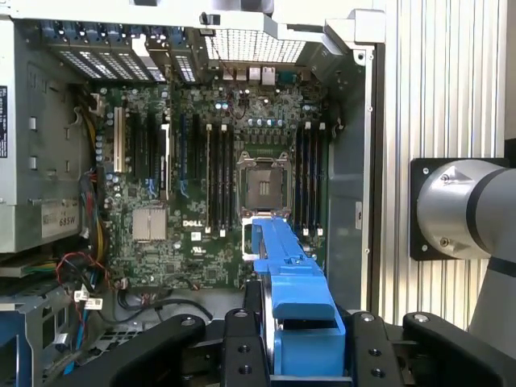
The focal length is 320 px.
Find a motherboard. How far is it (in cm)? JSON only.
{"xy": [210, 176], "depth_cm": 44.8}
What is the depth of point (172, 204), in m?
0.447
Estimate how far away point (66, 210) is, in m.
0.381
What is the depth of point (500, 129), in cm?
51.0
